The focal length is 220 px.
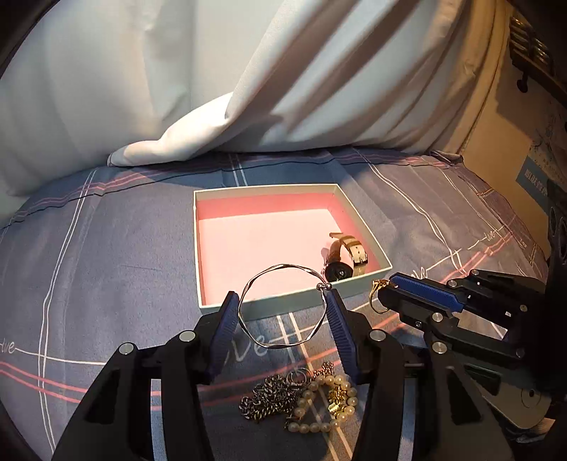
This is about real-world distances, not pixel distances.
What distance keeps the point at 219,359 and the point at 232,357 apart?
0.375ft

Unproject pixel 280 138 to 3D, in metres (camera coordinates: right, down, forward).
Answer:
(-0.004, -0.167, 0.338)

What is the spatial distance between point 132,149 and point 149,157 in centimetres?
5.7

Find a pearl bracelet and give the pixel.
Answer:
(326, 404)

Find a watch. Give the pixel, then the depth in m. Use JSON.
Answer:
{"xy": [342, 257], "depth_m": 0.277}

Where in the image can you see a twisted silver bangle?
(284, 270)

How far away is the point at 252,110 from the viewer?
0.261 meters

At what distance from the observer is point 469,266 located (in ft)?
0.929

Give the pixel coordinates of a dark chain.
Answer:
[269, 395]

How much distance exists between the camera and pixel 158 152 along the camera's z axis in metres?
0.274

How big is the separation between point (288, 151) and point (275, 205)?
0.178 m

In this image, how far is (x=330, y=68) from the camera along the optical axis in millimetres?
226

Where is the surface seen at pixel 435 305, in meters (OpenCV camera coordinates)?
(0.094, 0.042, 0.106)

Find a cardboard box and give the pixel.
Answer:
(525, 149)

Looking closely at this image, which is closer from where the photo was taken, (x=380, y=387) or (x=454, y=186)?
(x=380, y=387)

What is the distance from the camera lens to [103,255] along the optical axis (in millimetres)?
213

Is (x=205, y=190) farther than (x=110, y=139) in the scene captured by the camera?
No

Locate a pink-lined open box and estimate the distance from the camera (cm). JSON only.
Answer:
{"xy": [284, 190], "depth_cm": 28.6}

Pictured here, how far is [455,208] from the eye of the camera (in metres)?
0.416

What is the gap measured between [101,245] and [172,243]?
11.6 centimetres

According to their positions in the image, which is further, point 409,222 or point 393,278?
point 409,222

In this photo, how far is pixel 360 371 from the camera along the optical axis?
64 mm

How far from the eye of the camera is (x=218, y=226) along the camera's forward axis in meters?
0.279
